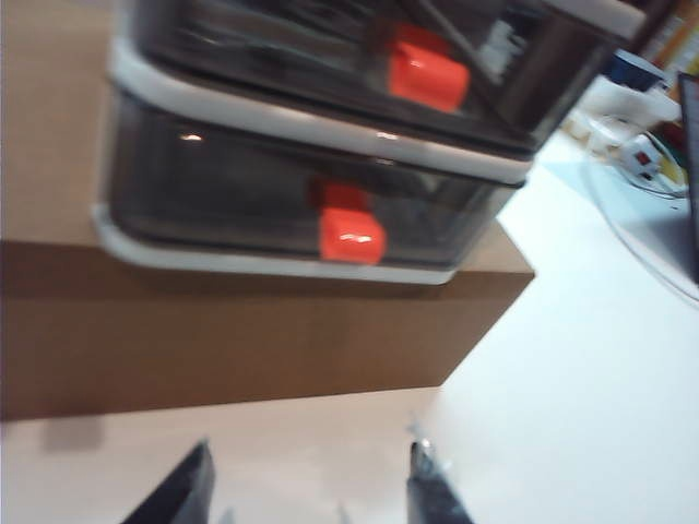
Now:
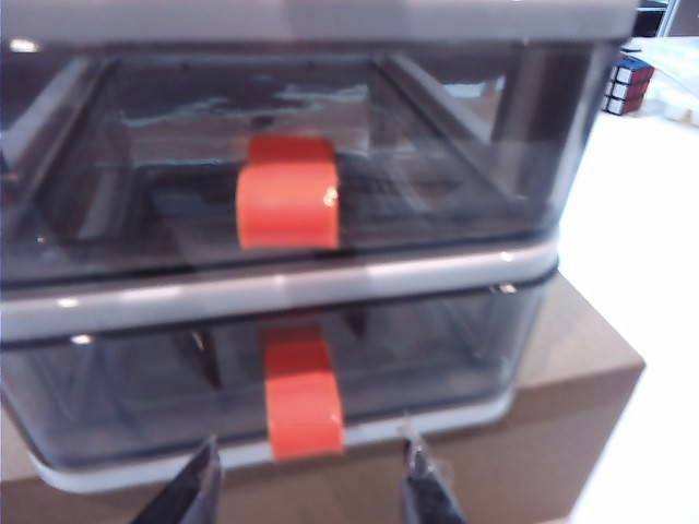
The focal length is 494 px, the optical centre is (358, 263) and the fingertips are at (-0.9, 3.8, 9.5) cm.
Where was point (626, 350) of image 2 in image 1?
[525, 264]
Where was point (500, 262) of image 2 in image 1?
[503, 165]
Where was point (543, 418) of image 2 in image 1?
[464, 296]
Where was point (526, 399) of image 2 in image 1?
[459, 279]
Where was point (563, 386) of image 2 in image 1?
[484, 276]
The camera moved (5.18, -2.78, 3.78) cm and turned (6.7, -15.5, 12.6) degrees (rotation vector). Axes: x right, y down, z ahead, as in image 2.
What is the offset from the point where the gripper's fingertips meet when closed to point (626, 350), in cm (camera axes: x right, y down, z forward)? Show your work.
Match in image 1: (525, 264)
Lens distortion: small
Without the rotation = (525, 264) rotated by (-6.7, 15.5, -12.6) degrees = (695, 268)
Disparity in y = 268 - 350 = -82 px
Pixels from centre = 268 - 263 = 5 px
Depth = (focal length * move down - pixels from centre * move ahead) / disparity = (494 * (-2.78) - 5 * 3.78) / (-82) = (-1373.32 - 18.9) / (-82) = -1392.22 / (-82) = 17.0 cm
Right of the camera = (x - centre x) * depth / focal length = (626 - 358) * 17.0 / 494 = 9.2 cm
Down from the camera = (y - centre y) * depth / focal length = (350 - 263) * 17.0 / 494 = 3.0 cm
Offset = (right, down, depth) - fingertips = (9.2, 3.0, 17.0) - (-0.9, 3.8, 9.5) = (10.1, -0.8, 7.5) cm
Would the fingertips close on that exact spot? no
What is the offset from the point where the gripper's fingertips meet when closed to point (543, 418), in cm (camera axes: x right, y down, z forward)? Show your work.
Match in image 1: (464, 296)
Lens distortion: small
Without the rotation = (464, 296) rotated by (-6.7, 15.5, -12.6) degrees = (630, 318)
Disparity in y = 318 - 418 = -100 px
Pixels from centre = 318 - 263 = 55 px
Depth = (focal length * move down - pixels from centre * move ahead) / disparity = (494 * (-2.78) - 55 * 3.78) / (-100) = (-1373.32 - 207.9) / (-100) = -1581.22 / (-100) = 15.8 cm
Right of the camera = (x - centre x) * depth / focal length = (543 - 358) * 15.8 / 494 = 5.9 cm
Down from the camera = (y - centre y) * depth / focal length = (418 - 263) * 15.8 / 494 = 5.0 cm
Offset = (right, down, depth) - fingertips = (5.9, 5.0, 15.8) - (-0.9, 3.8, 9.5) = (6.8, 1.2, 6.3) cm
Would the fingertips close on that exact spot? no
